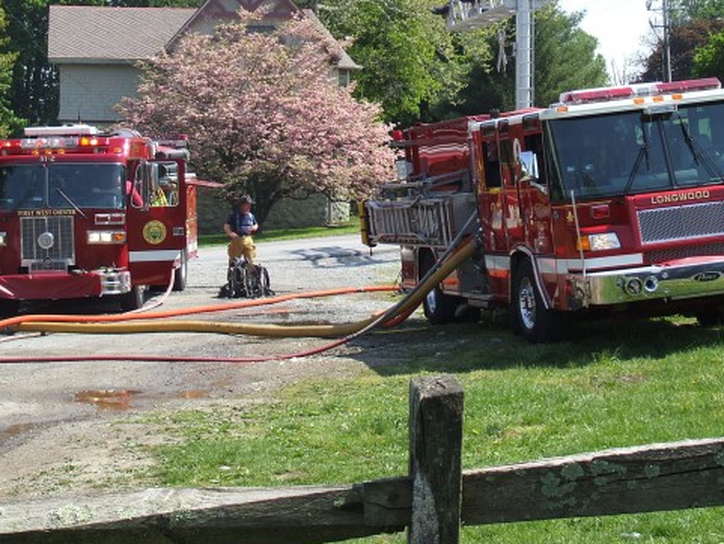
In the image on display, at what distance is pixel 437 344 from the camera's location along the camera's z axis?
1664 cm

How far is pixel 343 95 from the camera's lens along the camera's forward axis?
148ft

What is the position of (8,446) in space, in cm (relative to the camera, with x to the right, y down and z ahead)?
(-288, 142, 1132)

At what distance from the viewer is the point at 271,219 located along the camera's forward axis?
48.0 m

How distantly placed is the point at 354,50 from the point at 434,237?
126ft

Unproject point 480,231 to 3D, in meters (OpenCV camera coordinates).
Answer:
(1.44, -0.49, 17.02)

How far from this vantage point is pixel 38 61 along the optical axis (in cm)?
7378

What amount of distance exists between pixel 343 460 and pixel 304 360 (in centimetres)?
650

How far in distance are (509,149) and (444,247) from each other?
7.75ft

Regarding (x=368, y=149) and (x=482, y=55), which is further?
(x=482, y=55)

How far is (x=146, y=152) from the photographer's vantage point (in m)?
22.6

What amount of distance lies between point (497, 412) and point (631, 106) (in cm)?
457

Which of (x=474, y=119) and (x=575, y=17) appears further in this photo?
(x=575, y=17)

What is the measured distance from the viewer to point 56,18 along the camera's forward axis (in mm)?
54244

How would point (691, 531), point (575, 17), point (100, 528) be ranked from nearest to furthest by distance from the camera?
point (100, 528)
point (691, 531)
point (575, 17)

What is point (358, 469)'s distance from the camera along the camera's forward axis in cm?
915

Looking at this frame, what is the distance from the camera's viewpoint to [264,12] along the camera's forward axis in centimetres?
4716

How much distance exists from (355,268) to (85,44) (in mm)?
27204

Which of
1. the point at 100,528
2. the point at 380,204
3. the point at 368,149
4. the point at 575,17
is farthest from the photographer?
the point at 575,17

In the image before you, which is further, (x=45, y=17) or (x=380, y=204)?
(x=45, y=17)

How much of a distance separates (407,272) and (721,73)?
35657mm

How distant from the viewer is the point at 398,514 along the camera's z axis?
4022 mm

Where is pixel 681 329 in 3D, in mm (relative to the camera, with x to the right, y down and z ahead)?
(3441, 617, 15160)
